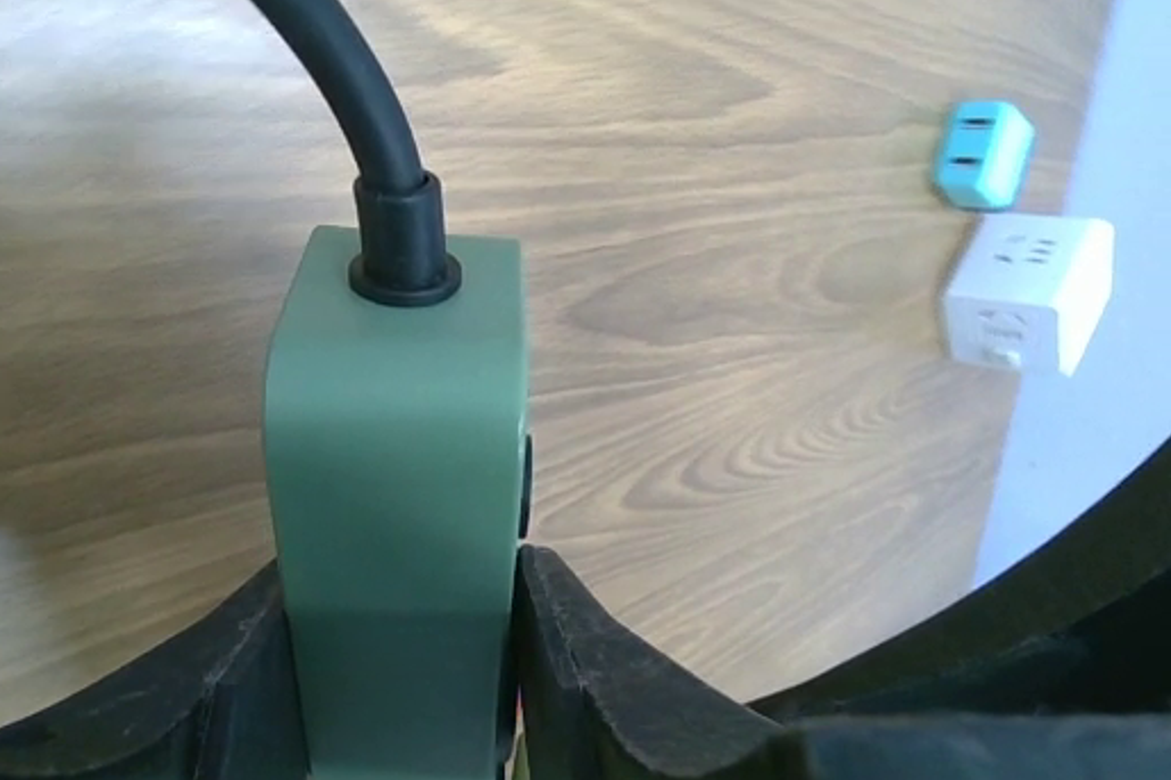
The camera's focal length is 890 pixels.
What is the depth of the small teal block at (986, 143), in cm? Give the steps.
Real size ≈ 4.7 cm
Edges: (971, 207), (996, 101)
Apparent size = √((996 - 971)² + (207 - 101)²) = 109 px
Distance from the camera = focal length · real size / apparent size = 890 · 4.7 / 109 = 38.4 cm
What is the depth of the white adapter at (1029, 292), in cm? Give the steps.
Real size ≈ 8.4 cm
Edges: (947, 287), (1108, 298)
Apparent size = √((1108 - 947)² + (298 - 287)²) = 161 px
Distance from the camera = focal length · real size / apparent size = 890 · 8.4 / 161 = 46.4 cm
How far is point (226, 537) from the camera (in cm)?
19.4
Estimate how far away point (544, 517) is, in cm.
27.4
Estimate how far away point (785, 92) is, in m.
0.308
